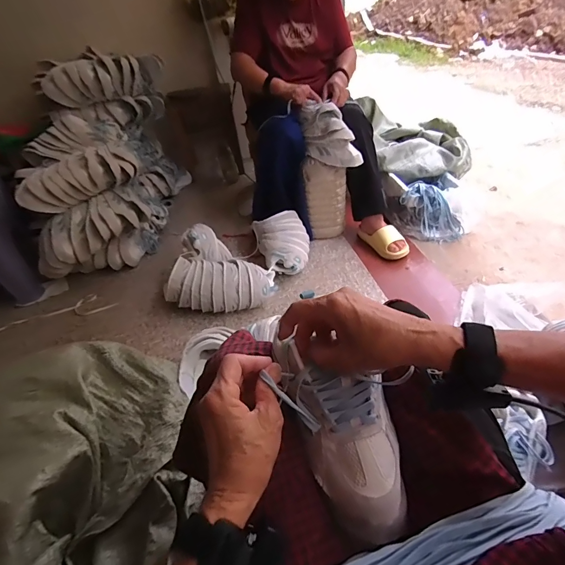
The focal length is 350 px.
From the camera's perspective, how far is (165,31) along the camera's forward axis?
5.308ft

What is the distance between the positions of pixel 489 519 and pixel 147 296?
1.164 meters

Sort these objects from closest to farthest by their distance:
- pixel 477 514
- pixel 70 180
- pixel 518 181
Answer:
pixel 477 514 < pixel 70 180 < pixel 518 181

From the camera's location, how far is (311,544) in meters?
0.335

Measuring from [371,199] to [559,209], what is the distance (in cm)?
86.9

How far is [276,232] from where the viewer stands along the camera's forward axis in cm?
121.2

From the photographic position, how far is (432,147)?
57.06 inches

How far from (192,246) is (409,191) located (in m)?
0.790

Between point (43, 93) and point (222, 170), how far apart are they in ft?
2.589

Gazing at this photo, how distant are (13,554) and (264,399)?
0.473 metres

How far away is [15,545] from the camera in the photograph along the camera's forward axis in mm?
499

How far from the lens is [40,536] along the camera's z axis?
55.6 centimetres

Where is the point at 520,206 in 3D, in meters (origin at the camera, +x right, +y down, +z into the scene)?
(1.039, -0.333, 1.541)

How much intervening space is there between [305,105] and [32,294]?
119.1cm

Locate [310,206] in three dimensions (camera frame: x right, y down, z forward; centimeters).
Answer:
(10.1, -27.7, 129.2)

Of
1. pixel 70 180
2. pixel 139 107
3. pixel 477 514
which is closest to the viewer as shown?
pixel 477 514

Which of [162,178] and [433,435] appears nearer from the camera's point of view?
[433,435]

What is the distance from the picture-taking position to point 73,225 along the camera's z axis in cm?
125.6

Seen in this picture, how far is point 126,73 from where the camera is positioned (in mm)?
1434

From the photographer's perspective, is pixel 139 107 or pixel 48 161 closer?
pixel 48 161

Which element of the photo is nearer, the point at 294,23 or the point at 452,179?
the point at 294,23

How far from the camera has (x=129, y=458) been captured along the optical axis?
0.649 meters

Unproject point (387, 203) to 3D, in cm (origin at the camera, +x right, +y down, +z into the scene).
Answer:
(41.0, -30.6, 137.7)
